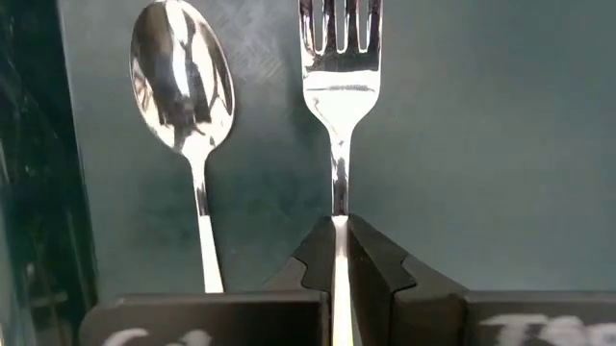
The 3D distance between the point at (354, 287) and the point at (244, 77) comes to 92 millimeters.
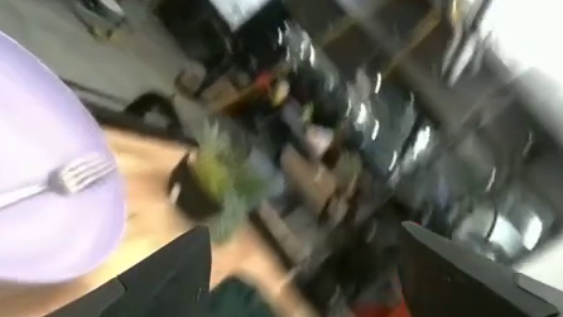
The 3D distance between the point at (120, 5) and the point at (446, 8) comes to 2730 millimeters.
